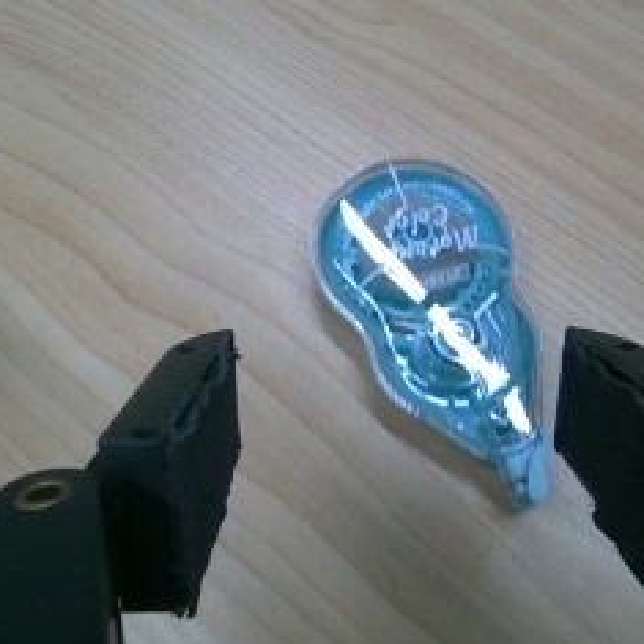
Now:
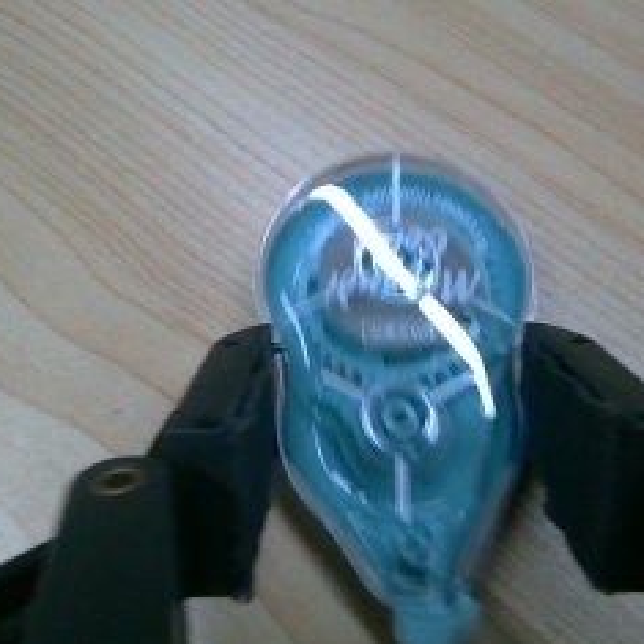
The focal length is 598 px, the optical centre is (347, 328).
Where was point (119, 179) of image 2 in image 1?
[207, 157]
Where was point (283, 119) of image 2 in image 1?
[328, 114]
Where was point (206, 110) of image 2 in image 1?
[270, 108]
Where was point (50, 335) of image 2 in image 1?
[163, 266]
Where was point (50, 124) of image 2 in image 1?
[151, 117]
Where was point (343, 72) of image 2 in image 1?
[373, 80]
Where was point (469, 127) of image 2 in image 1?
[469, 121]
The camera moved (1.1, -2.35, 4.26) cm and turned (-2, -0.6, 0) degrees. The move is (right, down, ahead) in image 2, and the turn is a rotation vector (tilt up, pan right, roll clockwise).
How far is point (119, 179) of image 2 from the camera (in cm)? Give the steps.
Same point in image 1: (207, 157)
Lens distortion: small
With the camera's turn undone = (207, 157) rotated by (2, 0.6, 0) degrees = (212, 135)
Shift in x = 212 - 119 = 93 px
Pixels from centre = 212 - 347 = -135 px
Depth = (focal length * move right - pixels from centre * move ahead) / shift = (598 * 1.1 - (-135) * 4.26) / 93 = (657.8 - (-575.1)) / 93 = 1232.9 / 93 = 13.3 cm
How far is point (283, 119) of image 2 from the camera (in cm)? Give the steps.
Same point in image 1: (328, 114)
Lens distortion: small
With the camera's turn undone = (328, 114) rotated by (2, 0.6, 0) degrees = (334, 90)
Shift in x = 334 - 283 = 51 px
Pixels from centre = 334 - 347 = -13 px
Depth = (focal length * move right - pixels from centre * move ahead) / shift = (598 * 1.1 - (-13) * 4.26) / 51 = (657.8 - (-55.38)) / 51 = 713.18 / 51 = 14.0 cm
